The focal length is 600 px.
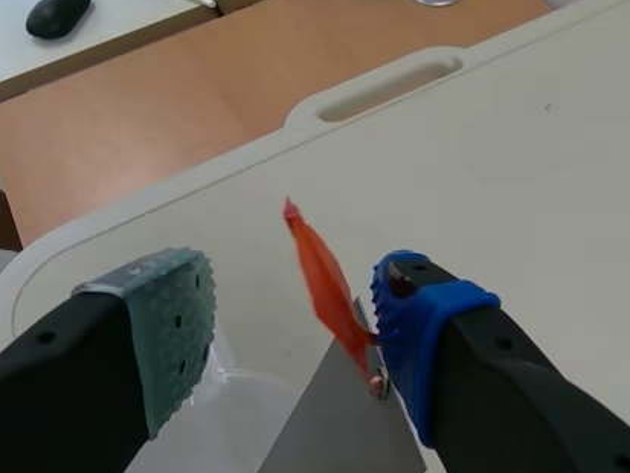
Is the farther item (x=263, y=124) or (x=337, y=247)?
(x=263, y=124)

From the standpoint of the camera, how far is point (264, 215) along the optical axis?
32.1cm

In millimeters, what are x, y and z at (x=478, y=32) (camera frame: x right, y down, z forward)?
(201, -250, 730)

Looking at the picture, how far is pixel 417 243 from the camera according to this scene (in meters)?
0.302

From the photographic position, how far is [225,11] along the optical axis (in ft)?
2.673

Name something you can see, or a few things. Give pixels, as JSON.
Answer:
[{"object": "orange handle", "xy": [321, 276]}, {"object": "metal plate", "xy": [324, 469]}]

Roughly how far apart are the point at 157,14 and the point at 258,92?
0.673 ft

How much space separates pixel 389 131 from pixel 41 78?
58.4cm

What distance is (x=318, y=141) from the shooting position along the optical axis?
0.348 m

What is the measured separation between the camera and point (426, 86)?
36.3 cm

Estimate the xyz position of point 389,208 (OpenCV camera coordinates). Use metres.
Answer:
(0.040, -0.015, 0.316)

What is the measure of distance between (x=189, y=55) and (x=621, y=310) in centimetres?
62.9

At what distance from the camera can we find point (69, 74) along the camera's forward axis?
779mm

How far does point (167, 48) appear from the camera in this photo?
77.1 cm

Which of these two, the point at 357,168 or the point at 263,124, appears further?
the point at 263,124

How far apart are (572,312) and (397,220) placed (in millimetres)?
97

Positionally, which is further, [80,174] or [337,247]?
[80,174]

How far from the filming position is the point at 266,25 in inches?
30.75
